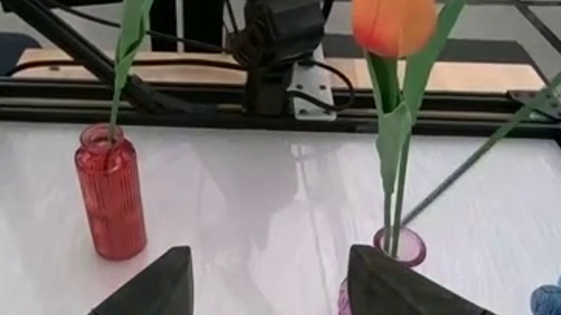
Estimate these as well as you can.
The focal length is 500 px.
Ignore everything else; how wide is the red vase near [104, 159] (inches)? 1.9 in.
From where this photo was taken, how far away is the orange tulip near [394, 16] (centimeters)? 19.5 cm.
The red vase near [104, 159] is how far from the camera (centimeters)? 41.1 cm.
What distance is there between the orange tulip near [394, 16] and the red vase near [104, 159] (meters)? 0.275 m.
